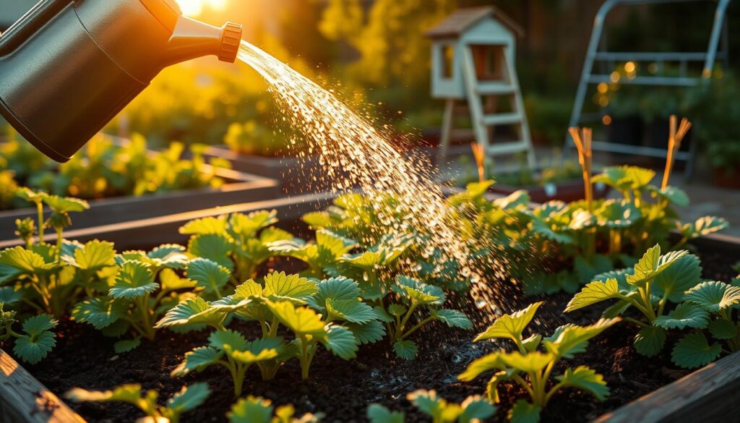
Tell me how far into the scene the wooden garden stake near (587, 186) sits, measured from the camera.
Approx. 2.89 metres.
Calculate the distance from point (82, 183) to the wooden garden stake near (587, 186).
Approx. 1.85 metres.
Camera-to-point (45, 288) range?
Approx. 2.58 metres.
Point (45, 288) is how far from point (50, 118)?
Approx. 0.48 metres.
